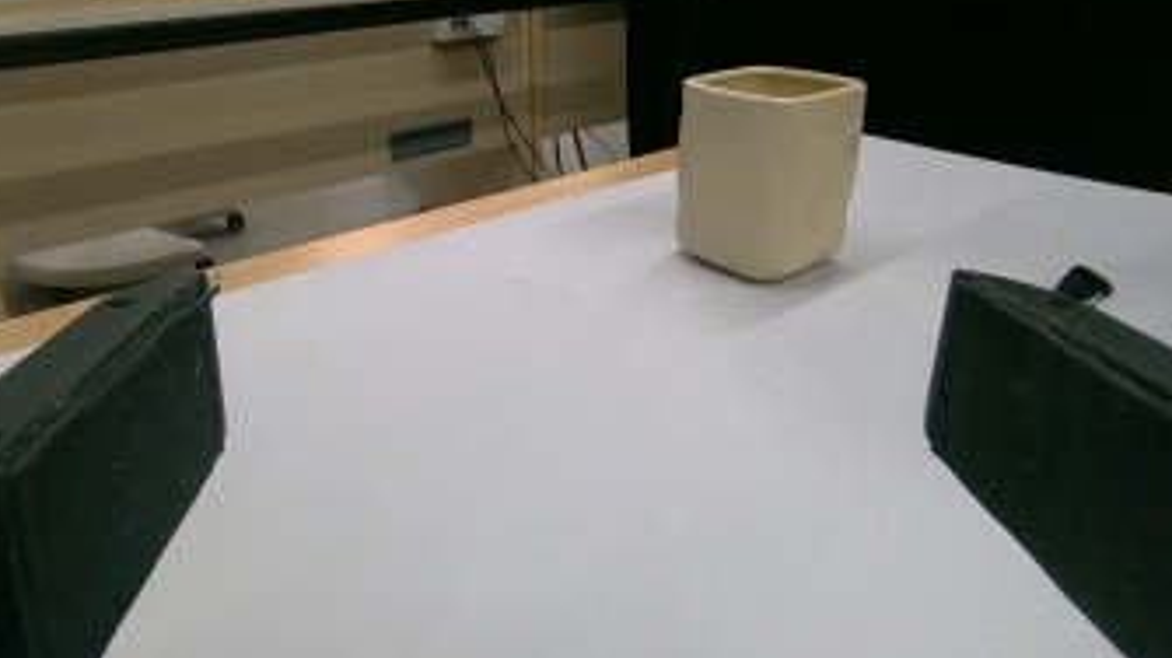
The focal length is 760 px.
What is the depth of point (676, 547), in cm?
25.6
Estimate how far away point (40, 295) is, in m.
1.869
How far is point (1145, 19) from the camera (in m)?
0.872
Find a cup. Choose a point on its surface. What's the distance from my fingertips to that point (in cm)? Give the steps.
Where the fingertips would meet: at (555, 305), depth ≈ 11.4 cm
Cup: at (771, 120), depth ≈ 39.5 cm
Ahead = object depth − fingertip depth = 39.5 − 11.4 = 28.1 cm
Right of the fingertips ≈ 13.7 cm
Down from the fingertips ≈ -7.8 cm
Straight-line distance = √(ahead² + right² + down²) = √(28.1² + 13.7² + (-7.8)²) = 32.2 cm
